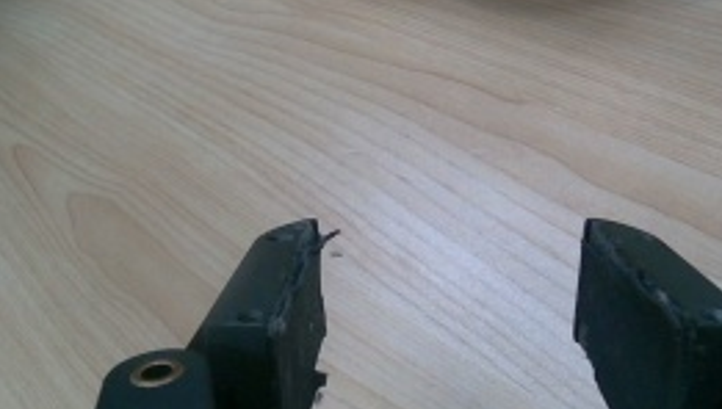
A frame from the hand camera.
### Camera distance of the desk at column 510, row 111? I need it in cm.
21.4 cm

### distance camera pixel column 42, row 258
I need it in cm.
25.4 cm

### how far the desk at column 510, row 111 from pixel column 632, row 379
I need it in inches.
5.8 in

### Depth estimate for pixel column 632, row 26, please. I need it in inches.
8.5 in

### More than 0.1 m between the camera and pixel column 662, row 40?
yes

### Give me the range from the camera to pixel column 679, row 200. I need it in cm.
17.4 cm

